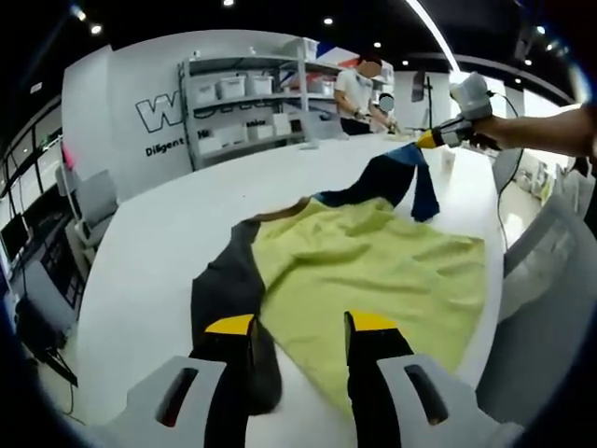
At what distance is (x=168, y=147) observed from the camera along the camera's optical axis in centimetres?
193.6

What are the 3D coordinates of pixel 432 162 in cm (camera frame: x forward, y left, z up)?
(74.7, -60.7, 28.4)

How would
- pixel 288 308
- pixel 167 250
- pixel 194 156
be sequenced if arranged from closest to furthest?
pixel 288 308, pixel 167 250, pixel 194 156

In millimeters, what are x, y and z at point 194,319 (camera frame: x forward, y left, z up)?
(184, 124, -110)

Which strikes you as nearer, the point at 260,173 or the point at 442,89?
the point at 260,173

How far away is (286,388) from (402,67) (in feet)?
21.14

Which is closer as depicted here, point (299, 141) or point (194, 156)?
point (194, 156)

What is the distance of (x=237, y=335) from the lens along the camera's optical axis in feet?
0.27

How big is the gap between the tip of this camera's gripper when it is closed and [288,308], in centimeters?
9.4

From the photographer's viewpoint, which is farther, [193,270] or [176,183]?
[176,183]

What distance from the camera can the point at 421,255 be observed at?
258mm

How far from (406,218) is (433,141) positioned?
0.533 ft

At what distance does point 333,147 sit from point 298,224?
0.85m

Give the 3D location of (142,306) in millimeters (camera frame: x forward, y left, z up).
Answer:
(203, 238, -123)

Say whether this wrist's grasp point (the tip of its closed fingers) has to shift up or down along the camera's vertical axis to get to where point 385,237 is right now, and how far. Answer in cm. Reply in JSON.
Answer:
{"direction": "up", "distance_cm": 2.8}

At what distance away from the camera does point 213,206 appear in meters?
0.48

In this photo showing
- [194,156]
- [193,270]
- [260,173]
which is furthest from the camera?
[194,156]

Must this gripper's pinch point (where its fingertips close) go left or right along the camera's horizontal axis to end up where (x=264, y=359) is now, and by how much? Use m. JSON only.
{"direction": "left", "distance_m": 0.033}

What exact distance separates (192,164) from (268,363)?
2.66 m

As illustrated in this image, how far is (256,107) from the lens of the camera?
2568 millimetres

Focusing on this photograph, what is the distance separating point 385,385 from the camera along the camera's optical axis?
0.04 meters

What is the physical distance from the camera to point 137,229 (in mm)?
417

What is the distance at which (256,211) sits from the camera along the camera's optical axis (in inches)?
16.96

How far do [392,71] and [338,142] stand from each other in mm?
4640

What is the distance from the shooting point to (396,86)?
4048 mm

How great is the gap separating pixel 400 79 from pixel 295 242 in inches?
238.79

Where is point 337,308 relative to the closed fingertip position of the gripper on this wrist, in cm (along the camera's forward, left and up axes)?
(7.6, -4.1, -4.2)
